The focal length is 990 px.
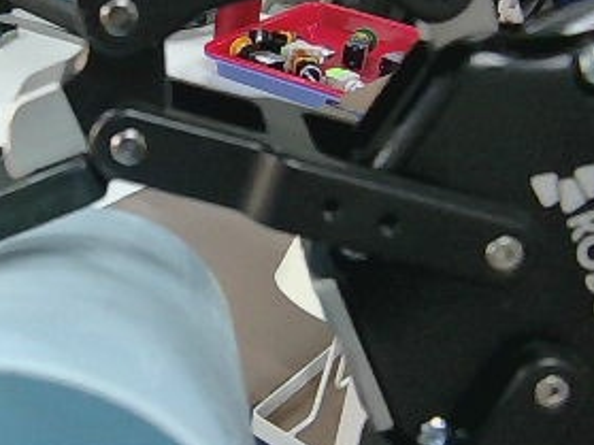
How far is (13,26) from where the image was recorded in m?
1.325

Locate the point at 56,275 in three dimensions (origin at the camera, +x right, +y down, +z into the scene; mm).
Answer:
(-37, 8, 148)

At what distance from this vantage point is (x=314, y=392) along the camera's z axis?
2.066ft

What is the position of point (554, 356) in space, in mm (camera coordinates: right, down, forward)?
(39, 20, 159)

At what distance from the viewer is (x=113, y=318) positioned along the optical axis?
13.6cm

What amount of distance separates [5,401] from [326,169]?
7.1 centimetres

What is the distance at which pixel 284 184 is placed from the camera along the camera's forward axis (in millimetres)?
143

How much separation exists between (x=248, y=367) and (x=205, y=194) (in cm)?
51.1

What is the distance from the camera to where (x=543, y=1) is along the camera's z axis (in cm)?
22.4

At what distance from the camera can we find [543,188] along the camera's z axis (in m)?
0.153

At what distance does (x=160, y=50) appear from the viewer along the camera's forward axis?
14.1 centimetres

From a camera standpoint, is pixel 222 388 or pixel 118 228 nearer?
pixel 222 388

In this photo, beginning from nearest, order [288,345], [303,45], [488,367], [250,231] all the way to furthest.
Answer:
[488,367] → [288,345] → [250,231] → [303,45]

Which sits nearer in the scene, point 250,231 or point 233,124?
point 233,124

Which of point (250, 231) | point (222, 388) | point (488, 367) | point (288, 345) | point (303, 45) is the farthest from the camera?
point (303, 45)

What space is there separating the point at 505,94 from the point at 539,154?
0.035 ft

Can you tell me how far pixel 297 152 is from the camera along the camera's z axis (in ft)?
0.476

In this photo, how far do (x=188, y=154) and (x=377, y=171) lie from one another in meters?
0.029

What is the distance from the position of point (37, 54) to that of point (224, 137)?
120.2 centimetres

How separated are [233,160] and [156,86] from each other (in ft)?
0.052

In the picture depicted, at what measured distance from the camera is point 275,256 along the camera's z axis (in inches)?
30.37

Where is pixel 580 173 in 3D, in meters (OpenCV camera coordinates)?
(0.042, -0.007, 0.153)
